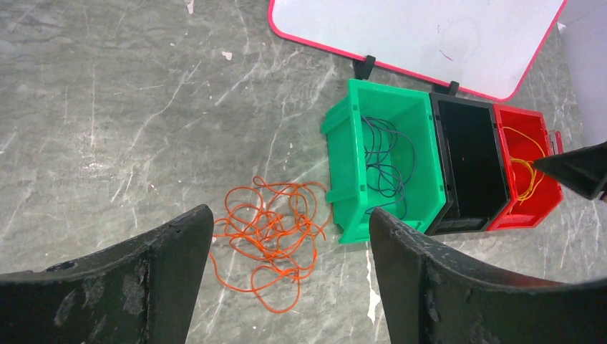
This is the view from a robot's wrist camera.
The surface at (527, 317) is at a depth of 4.9 centimeters.
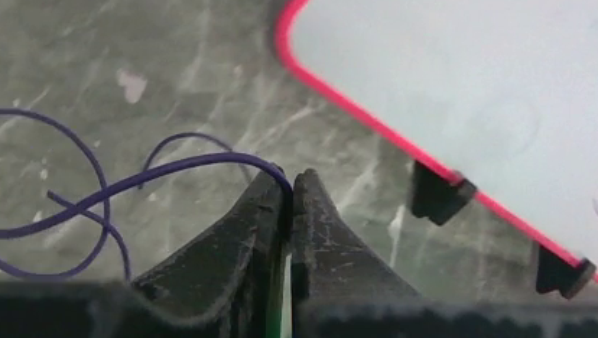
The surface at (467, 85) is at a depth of 31.9 centimeters.
